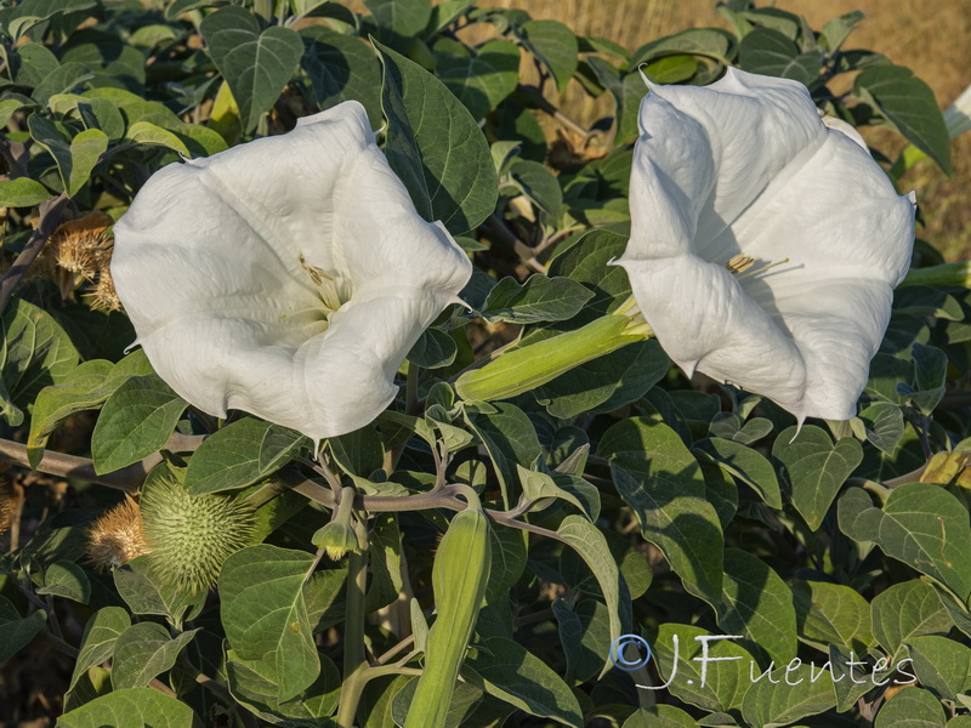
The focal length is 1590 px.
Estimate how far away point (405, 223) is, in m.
0.574
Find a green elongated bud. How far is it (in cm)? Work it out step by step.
Pixel: (550, 358)
Edges: (458, 392), (645, 324)
Apparent size = √((645 − 458)² + (392 − 324)²) = 199 px
Real size ≈ 7.5 cm
Distance from the camera = focal length × real size ÷ apparent size = 1590 × 7.5 ÷ 199 = 59.9 cm
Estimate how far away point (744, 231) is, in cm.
65.9
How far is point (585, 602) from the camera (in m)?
0.706
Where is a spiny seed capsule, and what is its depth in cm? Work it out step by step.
Pixel: (192, 533)
Edges: (142, 511), (236, 551)
Apparent size = √((236 − 142)² + (551 − 511)²) = 102 px
Real size ≈ 4.1 cm
Distance from the camera = focal length × real size ÷ apparent size = 1590 × 4.1 ÷ 102 = 63.9 cm
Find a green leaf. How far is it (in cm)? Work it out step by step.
Pixel: (436, 147)
Edges: (375, 43), (475, 227)
Apparent size = √((475 − 375)² + (227 − 43)²) = 209 px
Real size ≈ 8.7 cm
Distance from the camera = focal length × real size ÷ apparent size = 1590 × 8.7 ÷ 209 = 66.2 cm
